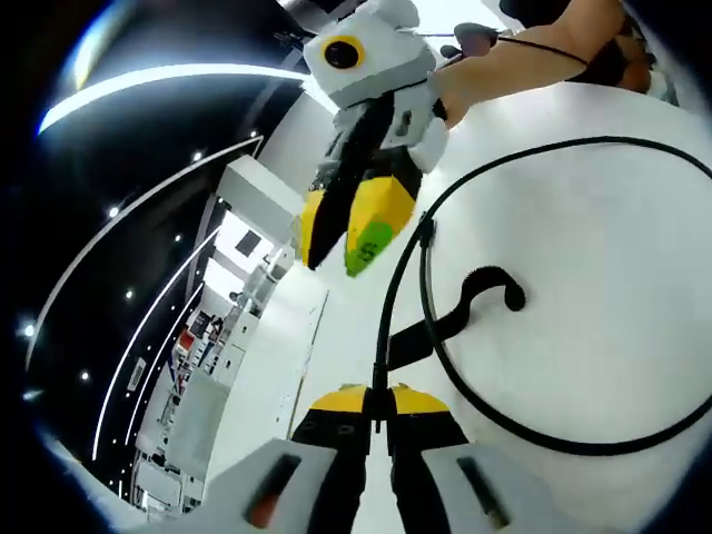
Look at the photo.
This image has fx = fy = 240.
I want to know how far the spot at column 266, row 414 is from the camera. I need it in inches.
12.0 inches
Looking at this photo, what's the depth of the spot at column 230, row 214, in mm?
4901 millimetres
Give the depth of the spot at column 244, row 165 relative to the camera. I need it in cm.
363.2 centimetres
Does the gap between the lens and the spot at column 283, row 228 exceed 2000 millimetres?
Yes
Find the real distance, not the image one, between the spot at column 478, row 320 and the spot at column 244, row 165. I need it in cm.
481.5 centimetres
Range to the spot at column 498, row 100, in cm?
34.4 centimetres
